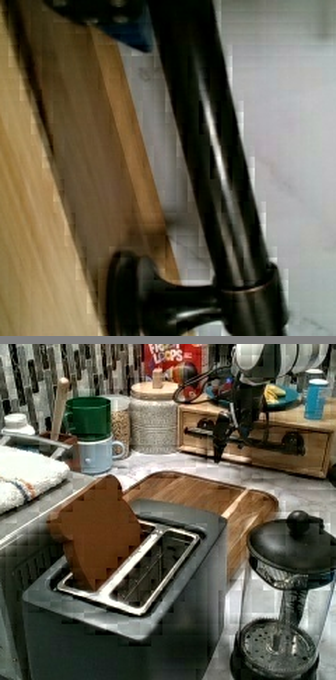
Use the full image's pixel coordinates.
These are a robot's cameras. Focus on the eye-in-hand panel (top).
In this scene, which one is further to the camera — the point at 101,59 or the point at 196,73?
the point at 101,59

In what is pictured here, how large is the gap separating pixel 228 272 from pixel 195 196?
30 millimetres

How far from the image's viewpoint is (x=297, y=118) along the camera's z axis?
0.229 m

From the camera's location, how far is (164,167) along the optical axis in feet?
0.794

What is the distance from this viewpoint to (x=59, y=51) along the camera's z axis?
0.152m

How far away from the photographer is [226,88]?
0.479ft

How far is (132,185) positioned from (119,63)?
0.064m

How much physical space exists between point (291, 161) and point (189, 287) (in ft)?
0.333

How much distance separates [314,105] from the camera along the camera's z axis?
0.743 feet

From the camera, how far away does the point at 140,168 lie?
0.228 metres

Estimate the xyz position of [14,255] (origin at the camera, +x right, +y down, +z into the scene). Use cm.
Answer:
(-4.2, 2.4, 11.9)

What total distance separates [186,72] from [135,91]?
0.095 metres

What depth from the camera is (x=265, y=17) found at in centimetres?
21.9

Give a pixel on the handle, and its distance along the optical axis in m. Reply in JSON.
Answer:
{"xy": [210, 168], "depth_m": 0.147}

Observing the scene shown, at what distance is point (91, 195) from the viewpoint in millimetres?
157

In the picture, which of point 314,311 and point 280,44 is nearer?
point 280,44

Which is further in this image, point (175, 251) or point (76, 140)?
point (175, 251)

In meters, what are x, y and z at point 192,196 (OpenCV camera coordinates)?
(0.014, 0.016, 0.245)
